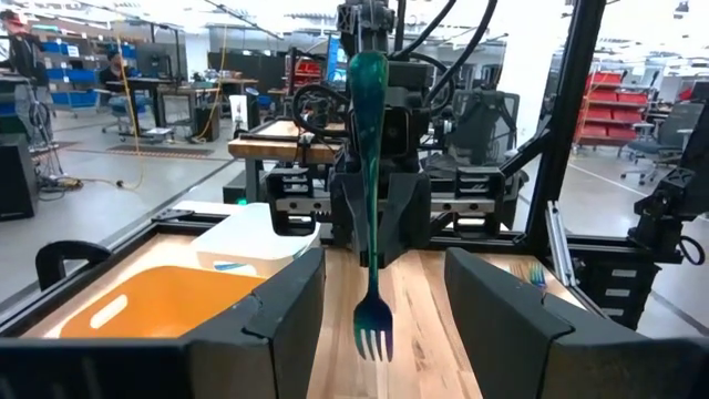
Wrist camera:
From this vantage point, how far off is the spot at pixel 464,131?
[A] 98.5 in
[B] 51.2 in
A
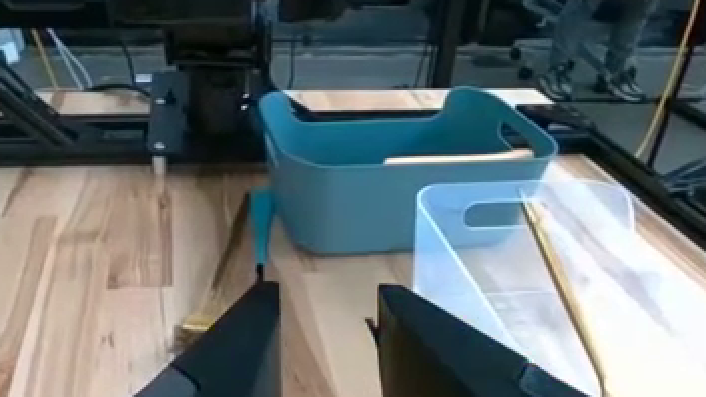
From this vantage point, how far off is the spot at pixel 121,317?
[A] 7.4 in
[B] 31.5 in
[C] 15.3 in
C
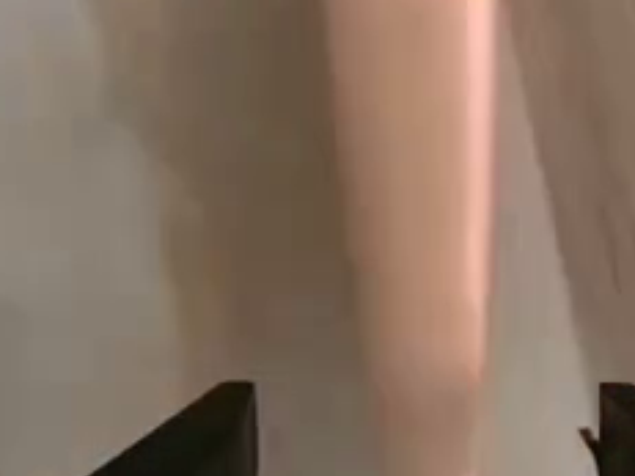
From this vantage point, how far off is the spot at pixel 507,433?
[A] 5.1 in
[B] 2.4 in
A
